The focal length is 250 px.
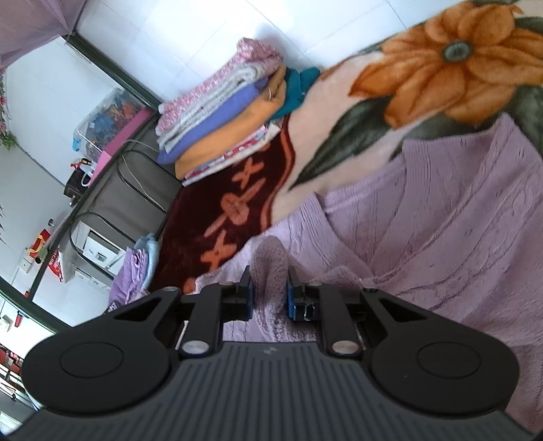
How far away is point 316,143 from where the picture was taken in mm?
509

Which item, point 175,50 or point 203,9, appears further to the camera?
point 175,50

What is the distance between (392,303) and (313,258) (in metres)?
0.22

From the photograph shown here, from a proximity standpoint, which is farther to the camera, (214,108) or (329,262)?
(214,108)

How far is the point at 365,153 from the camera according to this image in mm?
360

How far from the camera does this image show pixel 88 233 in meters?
0.67

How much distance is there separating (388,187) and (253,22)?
68.3 cm

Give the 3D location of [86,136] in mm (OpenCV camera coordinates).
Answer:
(-676, -279, 714)

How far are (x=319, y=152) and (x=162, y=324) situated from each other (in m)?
0.46

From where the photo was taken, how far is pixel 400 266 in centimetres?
20.6

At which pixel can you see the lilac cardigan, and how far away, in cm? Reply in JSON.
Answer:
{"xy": [441, 237], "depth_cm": 18.6}

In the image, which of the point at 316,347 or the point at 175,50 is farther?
the point at 175,50

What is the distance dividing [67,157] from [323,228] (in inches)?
68.64

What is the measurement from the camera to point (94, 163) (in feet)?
2.76

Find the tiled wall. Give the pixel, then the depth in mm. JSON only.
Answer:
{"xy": [203, 40], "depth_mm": 686}

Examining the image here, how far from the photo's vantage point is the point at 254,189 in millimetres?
574

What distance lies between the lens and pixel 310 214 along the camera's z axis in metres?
0.35

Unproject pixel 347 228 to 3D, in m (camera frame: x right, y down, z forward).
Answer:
(0.090, 0.018, 0.293)

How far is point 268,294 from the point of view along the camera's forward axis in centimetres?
12.3
